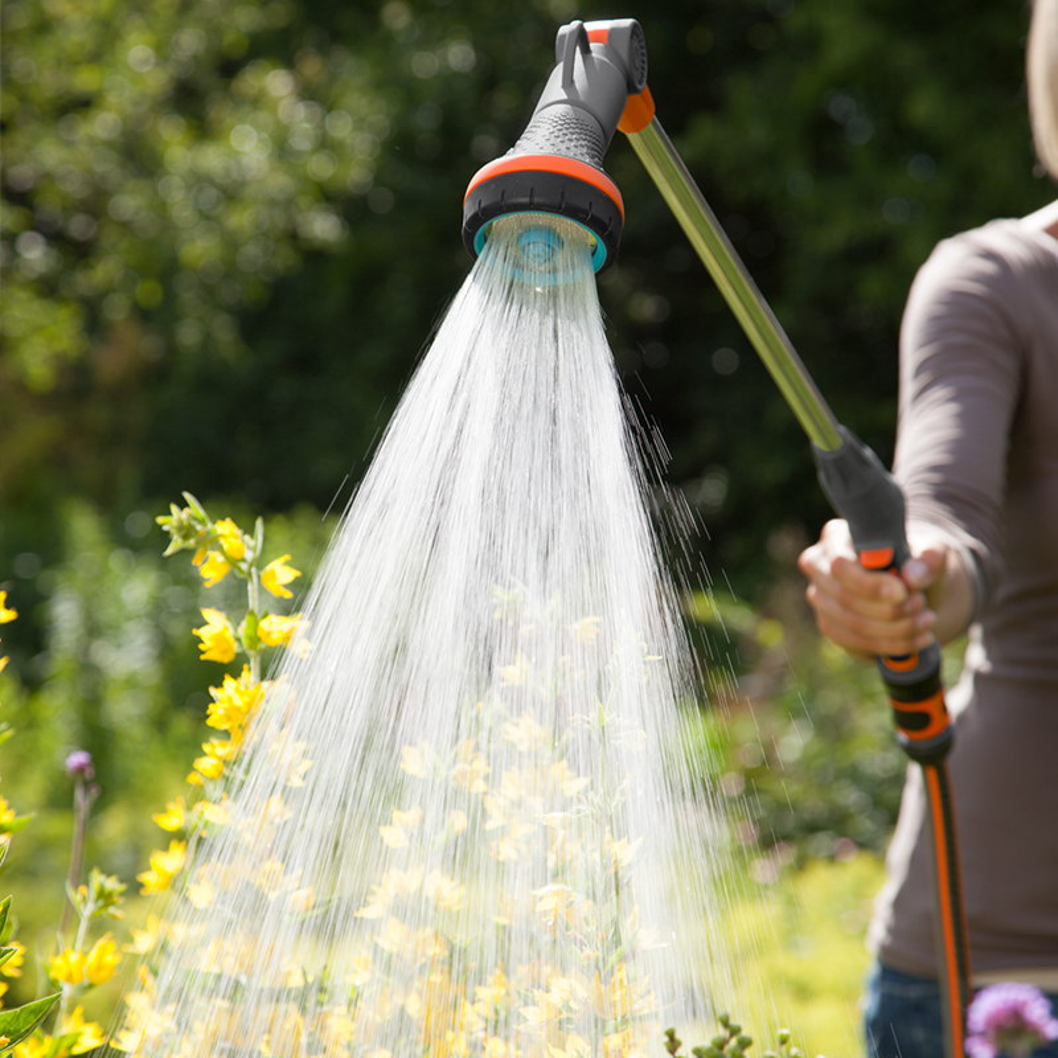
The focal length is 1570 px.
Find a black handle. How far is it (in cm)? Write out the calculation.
Location: (889, 553)
Endpoints: (844, 429), (934, 762)
Apparent size = sqrt((934 - 844)**2 + (762 - 429)**2) = 345 px
Physical size ~ 25.7 cm
Depth = focal length * physical size / apparent size = 1570 * 25.7 / 345 = 117.0 cm
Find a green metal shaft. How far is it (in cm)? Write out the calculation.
Location: (737, 284)
Endpoints: (644, 128), (835, 448)
Apparent size = sqrt((835 - 644)**2 + (448 - 128)**2) = 373 px
Physical size ~ 22.8 cm
Depth = focal length * physical size / apparent size = 1570 * 22.8 / 373 = 96.0 cm
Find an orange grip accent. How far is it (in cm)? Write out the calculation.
Location: (549, 167)
Endpoints: (483, 165), (616, 185)
Apparent size = sqrt((616 - 483)**2 + (185 - 165)**2) = 134 px
Physical size ~ 7.5 cm
Depth = focal length * physical size / apparent size = 1570 * 7.5 / 134 = 87.9 cm
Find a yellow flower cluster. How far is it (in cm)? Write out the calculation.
Location: (224, 648)
Endpoints: (192, 894), (244, 533)
Apparent size = sqrt((244 - 192)**2 + (894 - 533)**2) = 365 px
Physical size ~ 25.7 cm
Depth = focal length * physical size / apparent size = 1570 * 25.7 / 365 = 110.5 cm
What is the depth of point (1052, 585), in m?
1.47
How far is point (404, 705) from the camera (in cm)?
102.5
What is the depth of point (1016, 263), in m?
1.46
